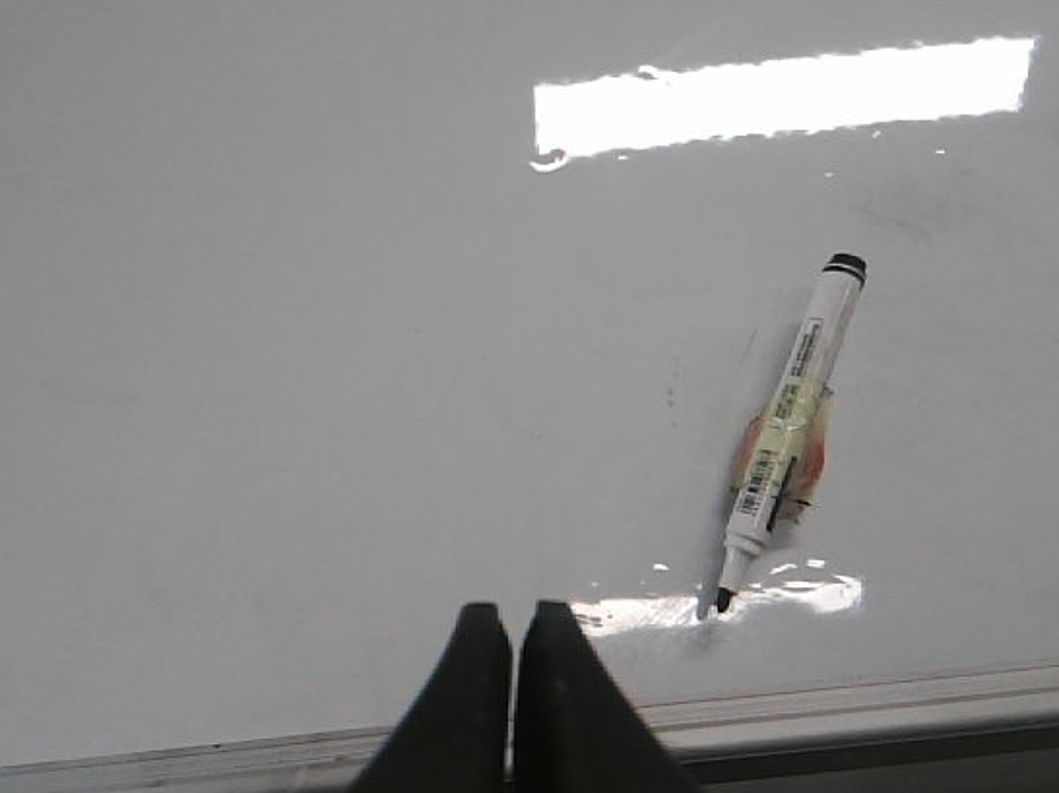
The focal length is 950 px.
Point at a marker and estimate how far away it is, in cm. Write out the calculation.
Pixel: (778, 448)
Edges: (718, 608), (852, 257)
Size in the image = √((852 − 718)² + (608 − 257)²) = 376 px
True size ≈ 13.8 cm
Depth = focal length × true size ÷ size in the image = 950 × 13.8 ÷ 376 = 34.9 cm
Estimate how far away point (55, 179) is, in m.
0.38
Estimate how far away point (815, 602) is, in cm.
33.9
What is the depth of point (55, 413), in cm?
35.3
